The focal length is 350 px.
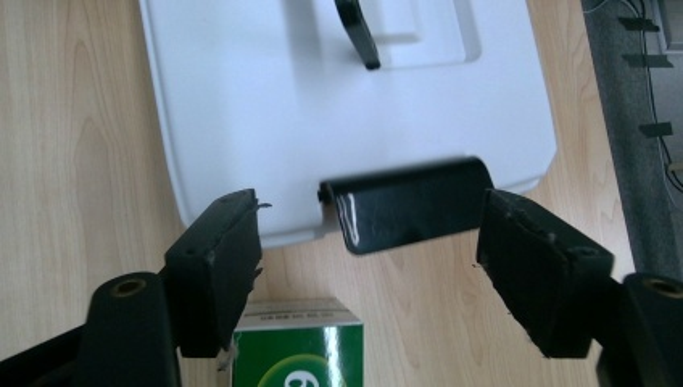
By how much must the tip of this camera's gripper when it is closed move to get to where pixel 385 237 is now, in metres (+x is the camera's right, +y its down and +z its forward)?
(0.008, 0.010, 0.017)

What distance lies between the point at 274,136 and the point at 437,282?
219mm

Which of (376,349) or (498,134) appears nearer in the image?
(498,134)

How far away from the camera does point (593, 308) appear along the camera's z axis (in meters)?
0.07

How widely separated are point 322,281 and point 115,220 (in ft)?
0.53

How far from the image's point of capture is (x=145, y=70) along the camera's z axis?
266mm

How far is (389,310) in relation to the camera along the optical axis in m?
0.29

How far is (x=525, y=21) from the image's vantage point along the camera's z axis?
0.17 m

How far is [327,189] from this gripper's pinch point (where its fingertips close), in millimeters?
29

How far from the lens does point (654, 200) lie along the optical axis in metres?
1.18

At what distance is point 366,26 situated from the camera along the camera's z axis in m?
0.12

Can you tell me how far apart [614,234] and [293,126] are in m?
0.37

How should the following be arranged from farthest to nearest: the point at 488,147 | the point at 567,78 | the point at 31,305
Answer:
the point at 567,78
the point at 31,305
the point at 488,147

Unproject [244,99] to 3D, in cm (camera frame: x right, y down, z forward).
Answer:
(-3.9, -3.7, 13.9)

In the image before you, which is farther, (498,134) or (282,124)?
(498,134)

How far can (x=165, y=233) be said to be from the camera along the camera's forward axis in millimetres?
258

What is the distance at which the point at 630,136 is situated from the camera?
118.3cm

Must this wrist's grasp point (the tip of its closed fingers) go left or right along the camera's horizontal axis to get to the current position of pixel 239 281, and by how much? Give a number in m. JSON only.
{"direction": "left", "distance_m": 0.033}

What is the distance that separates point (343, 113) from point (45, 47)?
25.1cm

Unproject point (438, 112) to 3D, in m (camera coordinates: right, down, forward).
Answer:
(0.043, -0.036, 0.155)

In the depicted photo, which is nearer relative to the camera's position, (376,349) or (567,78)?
(376,349)

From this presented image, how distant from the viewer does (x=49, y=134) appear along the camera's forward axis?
0.813ft

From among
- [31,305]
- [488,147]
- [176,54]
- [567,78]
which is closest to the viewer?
[176,54]

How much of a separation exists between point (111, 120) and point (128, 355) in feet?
0.86

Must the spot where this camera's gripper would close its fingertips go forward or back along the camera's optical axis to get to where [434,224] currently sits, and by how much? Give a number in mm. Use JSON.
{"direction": "forward", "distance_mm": 22}

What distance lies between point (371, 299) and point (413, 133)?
0.18m

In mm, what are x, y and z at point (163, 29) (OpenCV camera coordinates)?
(-70, -64, 137)
